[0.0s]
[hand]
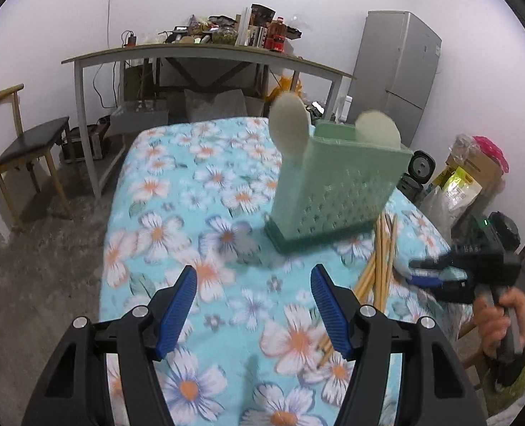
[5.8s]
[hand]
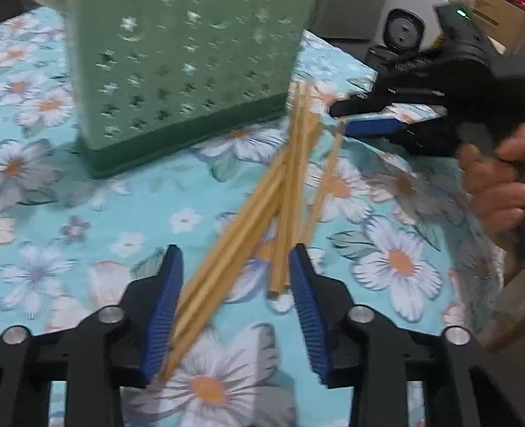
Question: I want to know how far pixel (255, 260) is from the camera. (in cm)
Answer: Roughly 17.5 cm from the viewpoint.

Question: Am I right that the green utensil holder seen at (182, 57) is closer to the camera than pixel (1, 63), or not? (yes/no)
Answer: yes

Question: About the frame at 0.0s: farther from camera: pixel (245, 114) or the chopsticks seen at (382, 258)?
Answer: Pixel (245, 114), by depth.

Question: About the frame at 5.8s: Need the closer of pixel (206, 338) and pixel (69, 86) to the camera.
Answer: Pixel (206, 338) is in front.

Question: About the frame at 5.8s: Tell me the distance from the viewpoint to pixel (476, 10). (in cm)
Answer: I'd say 116.3 cm.

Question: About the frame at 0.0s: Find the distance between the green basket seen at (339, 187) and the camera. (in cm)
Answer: The camera is 22.0 cm from the green basket seen at (339, 187).

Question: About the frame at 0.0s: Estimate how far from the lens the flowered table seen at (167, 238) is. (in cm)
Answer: Looks like 22.6 cm.

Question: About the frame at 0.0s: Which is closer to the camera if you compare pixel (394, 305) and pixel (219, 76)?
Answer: Closer: pixel (394, 305)

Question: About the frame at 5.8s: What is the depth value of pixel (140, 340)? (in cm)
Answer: It's 7.4 cm away.

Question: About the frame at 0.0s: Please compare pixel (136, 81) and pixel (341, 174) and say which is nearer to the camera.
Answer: It looks like pixel (341, 174) is nearer.

